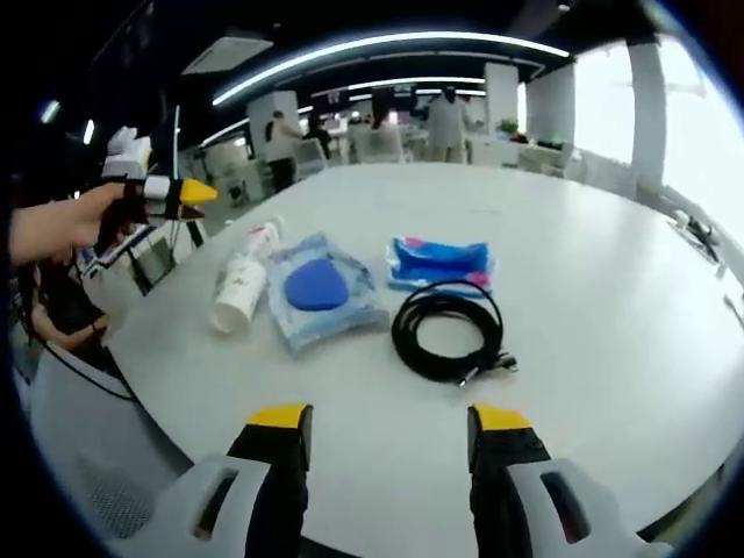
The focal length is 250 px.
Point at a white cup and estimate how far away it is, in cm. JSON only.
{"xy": [234, 307], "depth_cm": 23.2}
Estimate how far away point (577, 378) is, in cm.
16.8
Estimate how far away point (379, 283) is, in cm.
31.1
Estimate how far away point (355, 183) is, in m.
0.750
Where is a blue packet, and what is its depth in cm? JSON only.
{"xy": [303, 328], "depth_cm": 23.5}
